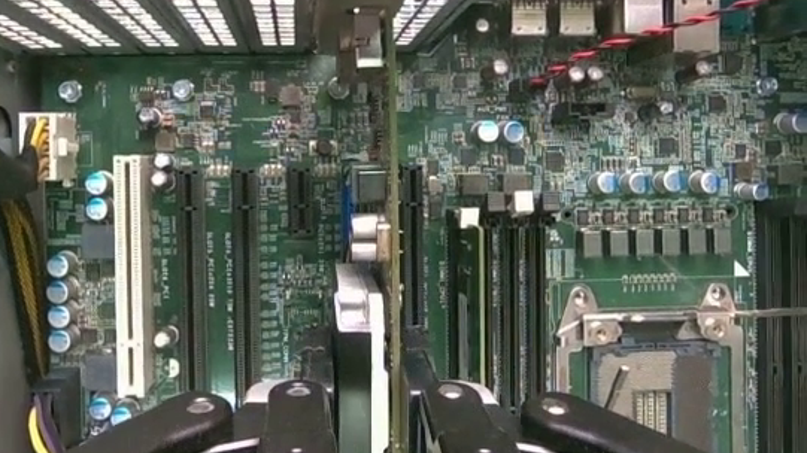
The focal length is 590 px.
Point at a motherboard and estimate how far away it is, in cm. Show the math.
Position in the image: (579, 225)
Edges: (44, 199), (756, 236)
Size in pixels = √((756 − 44)² + (236 − 199)²) = 713 px
Physical size ≈ 27.7 cm
Distance from the camera = focal length × physical size ÷ size in pixels = 590 × 27.7 ÷ 713 = 22.9 cm
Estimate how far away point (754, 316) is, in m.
0.231
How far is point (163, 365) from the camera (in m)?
0.218
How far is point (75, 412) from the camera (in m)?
0.209
